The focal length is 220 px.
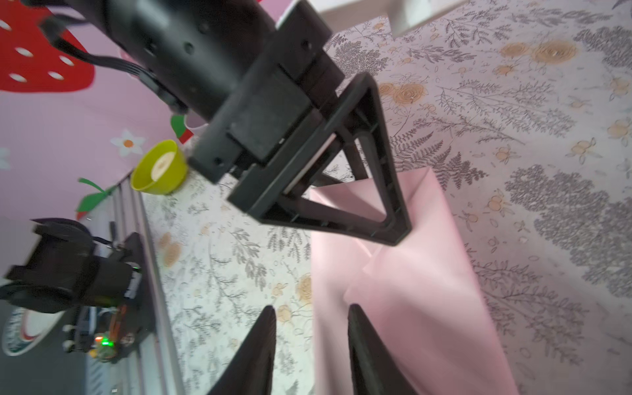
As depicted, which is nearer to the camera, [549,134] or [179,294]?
[549,134]

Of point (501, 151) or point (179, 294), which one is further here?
point (179, 294)

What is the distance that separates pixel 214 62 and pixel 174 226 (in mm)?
396

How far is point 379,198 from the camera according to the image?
0.138 m

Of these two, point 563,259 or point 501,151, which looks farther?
point 501,151

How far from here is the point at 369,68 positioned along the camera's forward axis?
40.7 cm

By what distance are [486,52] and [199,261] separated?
51.7cm

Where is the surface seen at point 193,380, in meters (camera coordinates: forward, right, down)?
(0.258, -0.139, 0.206)

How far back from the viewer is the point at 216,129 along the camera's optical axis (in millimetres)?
73

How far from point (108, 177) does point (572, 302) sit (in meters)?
0.799

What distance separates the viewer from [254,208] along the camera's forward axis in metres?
0.084

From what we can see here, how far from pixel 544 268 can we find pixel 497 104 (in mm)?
191

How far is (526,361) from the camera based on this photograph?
16.9cm

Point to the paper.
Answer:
(410, 308)

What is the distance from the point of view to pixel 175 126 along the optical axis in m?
0.562

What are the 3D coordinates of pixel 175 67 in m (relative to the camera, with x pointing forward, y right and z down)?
(0.088, -0.055, -0.046)

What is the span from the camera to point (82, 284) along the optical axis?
0.294m

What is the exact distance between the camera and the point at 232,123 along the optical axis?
7.3cm

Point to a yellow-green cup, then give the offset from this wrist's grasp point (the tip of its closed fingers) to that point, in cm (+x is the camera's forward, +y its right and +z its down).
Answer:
(158, 167), offset (35.9, -31.4, -9.8)
